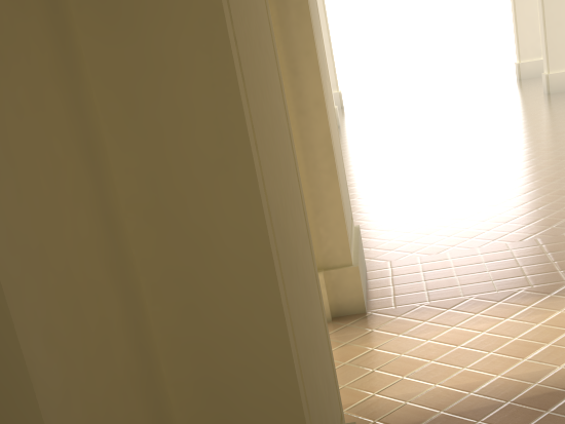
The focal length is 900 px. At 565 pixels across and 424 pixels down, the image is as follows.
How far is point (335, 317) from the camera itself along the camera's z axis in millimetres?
7687

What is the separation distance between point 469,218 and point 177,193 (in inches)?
302

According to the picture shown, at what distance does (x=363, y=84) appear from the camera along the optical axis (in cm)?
2991

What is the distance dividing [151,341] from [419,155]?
1224 centimetres

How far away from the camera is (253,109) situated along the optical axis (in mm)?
3119

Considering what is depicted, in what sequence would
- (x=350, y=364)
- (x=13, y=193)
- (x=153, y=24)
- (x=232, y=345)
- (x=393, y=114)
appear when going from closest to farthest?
(x=13, y=193) < (x=153, y=24) < (x=232, y=345) < (x=350, y=364) < (x=393, y=114)

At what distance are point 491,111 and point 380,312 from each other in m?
11.9

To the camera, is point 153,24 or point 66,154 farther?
point 153,24

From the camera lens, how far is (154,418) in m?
2.92

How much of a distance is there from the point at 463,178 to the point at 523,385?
23.2 feet

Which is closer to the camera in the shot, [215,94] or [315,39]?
[215,94]

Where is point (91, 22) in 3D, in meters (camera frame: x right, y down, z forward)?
(-0.57, -0.56, 2.89)

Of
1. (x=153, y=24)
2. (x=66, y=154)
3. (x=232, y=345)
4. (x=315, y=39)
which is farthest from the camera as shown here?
(x=315, y=39)

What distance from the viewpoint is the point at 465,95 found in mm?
21988

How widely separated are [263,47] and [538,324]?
3.85 m

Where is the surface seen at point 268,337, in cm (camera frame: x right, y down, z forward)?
(-5, 43, 306)

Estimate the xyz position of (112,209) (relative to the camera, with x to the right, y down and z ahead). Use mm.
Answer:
(-527, -1, 2900)

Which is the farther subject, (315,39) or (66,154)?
(315,39)

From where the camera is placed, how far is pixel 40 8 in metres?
2.61

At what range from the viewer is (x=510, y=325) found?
265 inches

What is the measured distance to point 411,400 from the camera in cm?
576

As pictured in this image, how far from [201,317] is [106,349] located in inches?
20.6

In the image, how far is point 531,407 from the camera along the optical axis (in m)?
5.33
